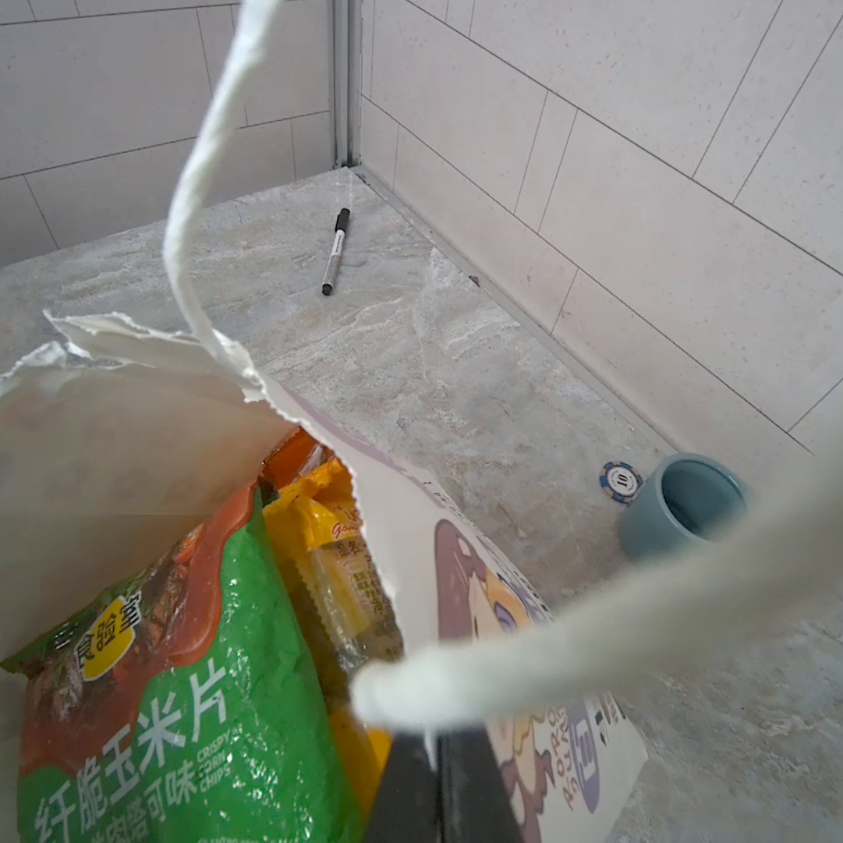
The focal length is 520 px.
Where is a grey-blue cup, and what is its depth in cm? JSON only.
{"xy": [691, 500], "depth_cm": 43.4}
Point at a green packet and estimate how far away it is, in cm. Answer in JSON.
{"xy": [176, 727], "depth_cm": 18.3}
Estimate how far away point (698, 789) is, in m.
0.34
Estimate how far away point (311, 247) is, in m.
0.61
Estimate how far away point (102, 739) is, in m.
0.20
